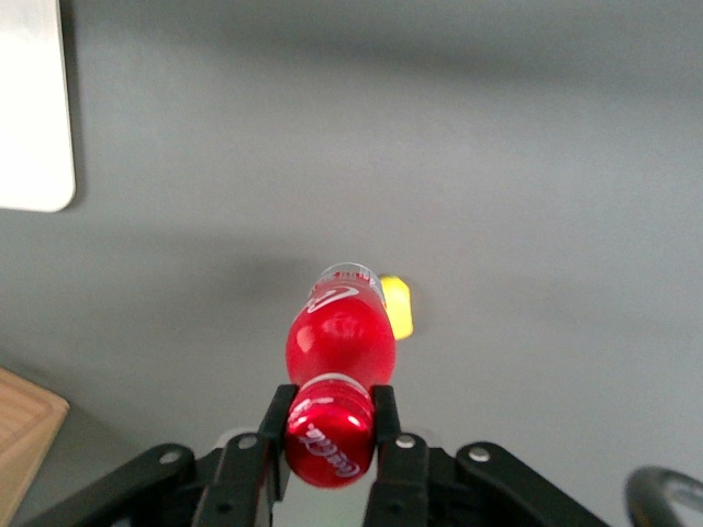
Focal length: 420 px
the spot at (147, 233) or the bottle nearer to camera
Answer in JSON.
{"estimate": "bottle"}
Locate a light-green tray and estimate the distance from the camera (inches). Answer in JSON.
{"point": null, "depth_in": null}
From the camera's point of view, which is nearer: the spot at (531, 422) or the spot at (74, 59)? Answer in JSON.
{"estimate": "spot at (74, 59)"}
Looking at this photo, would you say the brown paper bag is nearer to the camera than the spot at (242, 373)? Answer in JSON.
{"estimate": null}
